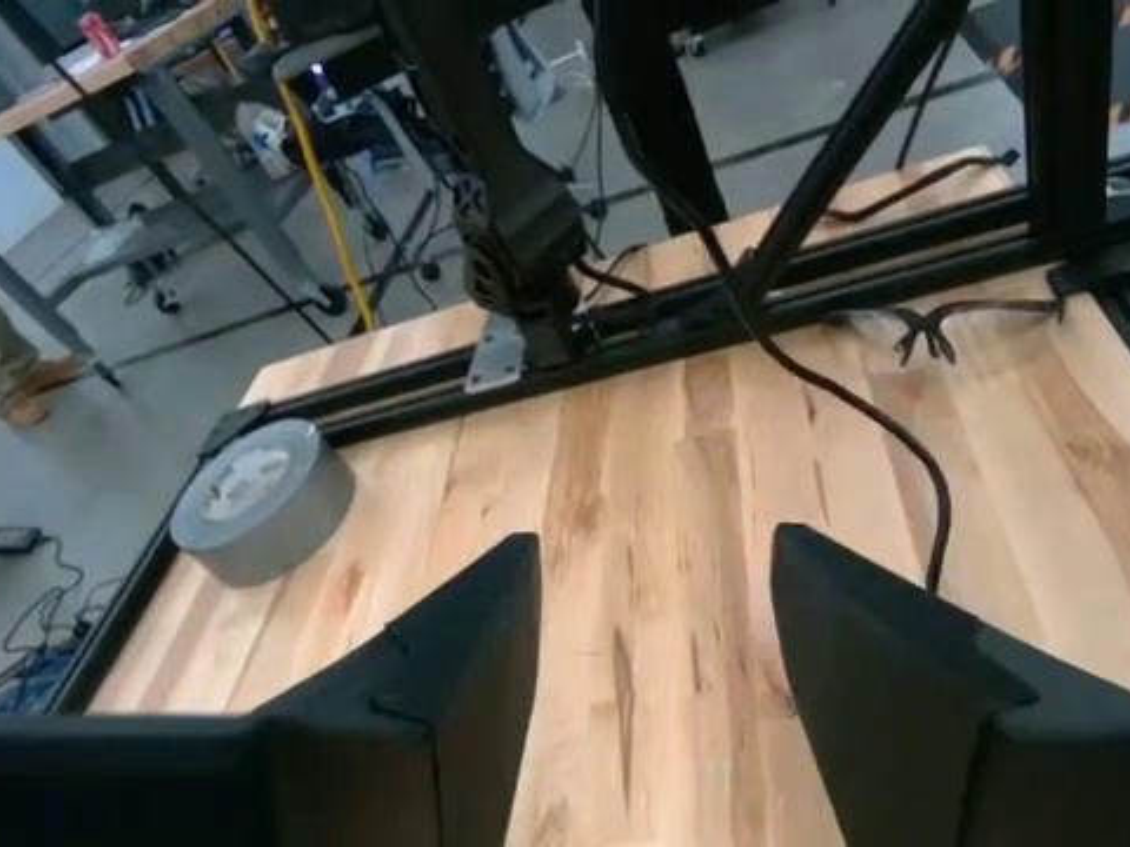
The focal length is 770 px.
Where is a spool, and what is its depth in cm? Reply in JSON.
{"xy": [257, 514], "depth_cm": 56.8}
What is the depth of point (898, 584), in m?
0.084
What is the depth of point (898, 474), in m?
0.434
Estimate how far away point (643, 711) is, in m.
0.390
